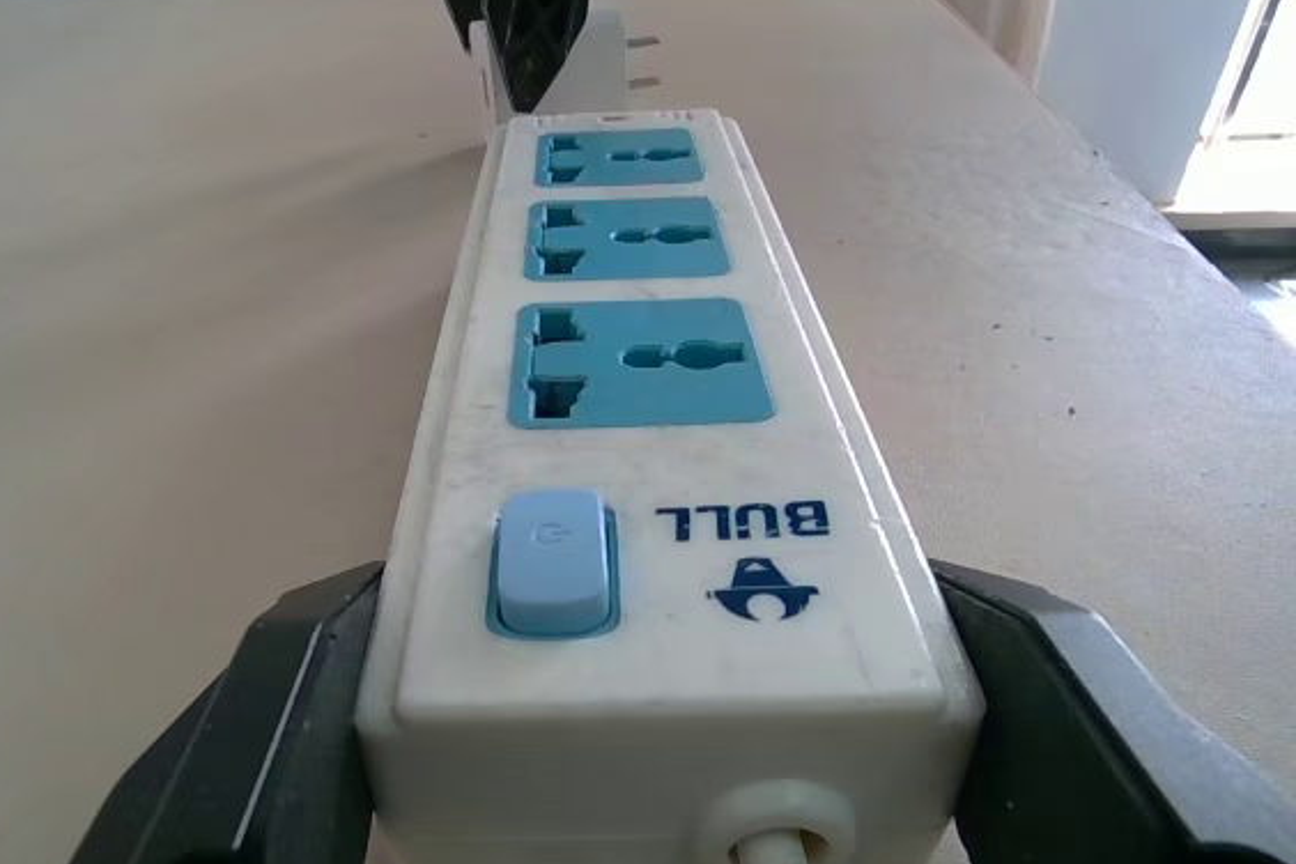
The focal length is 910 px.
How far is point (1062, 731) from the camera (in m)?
0.069
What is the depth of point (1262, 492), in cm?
14.6
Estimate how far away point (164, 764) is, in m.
0.066
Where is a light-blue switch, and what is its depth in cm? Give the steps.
Position in the image: (552, 566)
Opposite edges: (495, 562), (610, 562)
Apparent size = 610 - 495 = 115 px
Actual size ≈ 1.1 cm
Depth = focal length × actual size / apparent size = 910 × 1.1 / 115 = 8.7 cm
